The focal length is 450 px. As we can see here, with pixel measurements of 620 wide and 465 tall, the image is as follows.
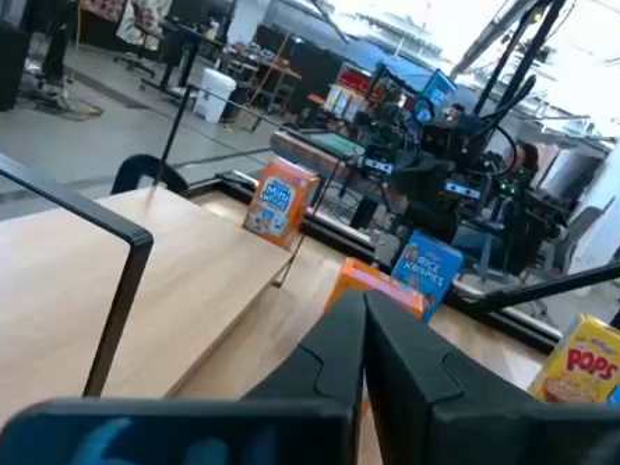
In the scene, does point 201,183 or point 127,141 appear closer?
point 201,183

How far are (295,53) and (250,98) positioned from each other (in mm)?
621

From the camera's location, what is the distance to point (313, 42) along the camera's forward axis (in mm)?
4345

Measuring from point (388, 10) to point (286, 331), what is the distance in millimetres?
4405

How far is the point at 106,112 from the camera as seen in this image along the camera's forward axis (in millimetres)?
4208

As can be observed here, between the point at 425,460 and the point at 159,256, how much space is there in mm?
397

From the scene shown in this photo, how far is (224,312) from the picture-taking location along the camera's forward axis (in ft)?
1.266

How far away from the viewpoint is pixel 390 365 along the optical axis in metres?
0.077

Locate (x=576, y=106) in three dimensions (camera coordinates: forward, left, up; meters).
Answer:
(4.361, -2.640, 1.247)

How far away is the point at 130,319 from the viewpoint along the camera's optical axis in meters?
0.326

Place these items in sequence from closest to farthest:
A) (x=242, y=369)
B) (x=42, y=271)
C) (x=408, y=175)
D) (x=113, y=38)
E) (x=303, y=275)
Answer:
(x=42, y=271) → (x=242, y=369) → (x=408, y=175) → (x=303, y=275) → (x=113, y=38)

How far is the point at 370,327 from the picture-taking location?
0.086 metres

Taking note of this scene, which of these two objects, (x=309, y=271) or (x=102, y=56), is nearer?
(x=309, y=271)

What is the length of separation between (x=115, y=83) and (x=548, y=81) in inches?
174.46

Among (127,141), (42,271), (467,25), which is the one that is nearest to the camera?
(42,271)

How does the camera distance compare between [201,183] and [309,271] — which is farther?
[201,183]

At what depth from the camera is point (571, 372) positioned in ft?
1.885

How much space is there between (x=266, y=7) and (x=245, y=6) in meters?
0.204

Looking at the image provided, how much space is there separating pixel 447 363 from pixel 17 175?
0.490 feet

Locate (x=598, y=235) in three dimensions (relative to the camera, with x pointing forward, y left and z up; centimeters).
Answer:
(408.5, -268.7, -2.6)

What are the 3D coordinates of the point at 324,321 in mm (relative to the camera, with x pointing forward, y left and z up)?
(85, -3, -17)

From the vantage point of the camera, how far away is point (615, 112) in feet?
13.948

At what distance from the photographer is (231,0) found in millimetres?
4306
